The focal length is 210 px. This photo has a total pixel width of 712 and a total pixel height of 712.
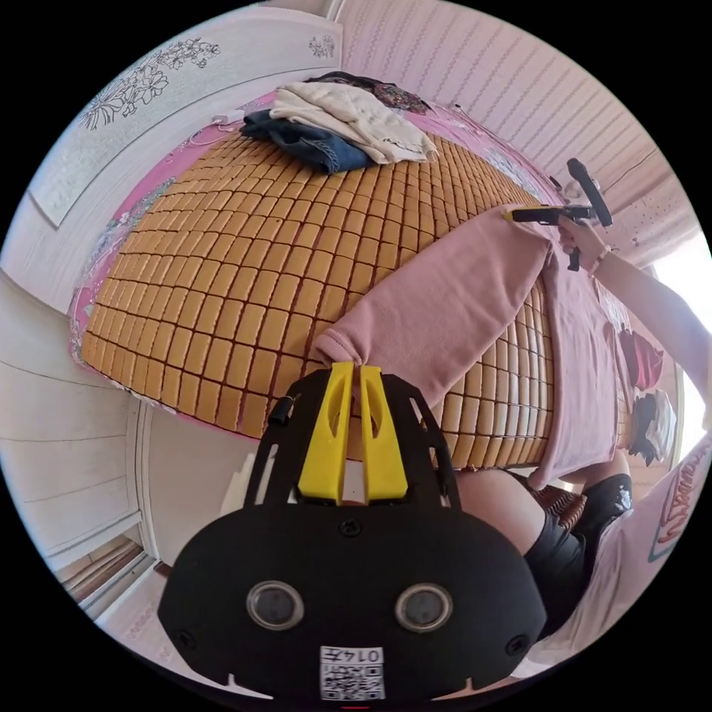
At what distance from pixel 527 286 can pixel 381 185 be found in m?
0.270

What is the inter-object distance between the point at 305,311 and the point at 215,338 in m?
0.091

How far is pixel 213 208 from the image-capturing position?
18.8 centimetres

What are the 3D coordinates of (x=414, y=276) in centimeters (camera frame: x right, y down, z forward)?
(6.1, -9.6, 21.6)

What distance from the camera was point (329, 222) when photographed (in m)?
0.214

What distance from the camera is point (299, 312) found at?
0.616 ft

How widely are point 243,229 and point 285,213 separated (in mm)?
54

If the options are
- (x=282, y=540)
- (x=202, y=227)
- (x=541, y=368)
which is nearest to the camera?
(x=282, y=540)

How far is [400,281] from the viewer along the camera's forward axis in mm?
212

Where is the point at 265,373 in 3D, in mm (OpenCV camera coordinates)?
(-83, 10, 173)

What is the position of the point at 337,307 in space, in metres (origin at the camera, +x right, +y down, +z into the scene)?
(-0.022, -0.053, 0.197)

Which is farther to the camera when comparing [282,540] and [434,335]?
[434,335]

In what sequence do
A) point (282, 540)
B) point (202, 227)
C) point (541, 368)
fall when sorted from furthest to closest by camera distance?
point (541, 368) → point (202, 227) → point (282, 540)

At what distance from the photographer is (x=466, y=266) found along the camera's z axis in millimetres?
234

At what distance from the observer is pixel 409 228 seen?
23.2cm

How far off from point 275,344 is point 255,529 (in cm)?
15.7

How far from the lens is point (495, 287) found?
0.769 ft

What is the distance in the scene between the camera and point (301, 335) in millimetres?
184

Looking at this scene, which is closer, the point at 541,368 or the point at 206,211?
the point at 206,211

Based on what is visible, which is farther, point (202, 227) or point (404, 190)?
point (404, 190)

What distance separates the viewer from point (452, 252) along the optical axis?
235 millimetres

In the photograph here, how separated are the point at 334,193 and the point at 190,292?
21.8 centimetres

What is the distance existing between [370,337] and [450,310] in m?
0.101
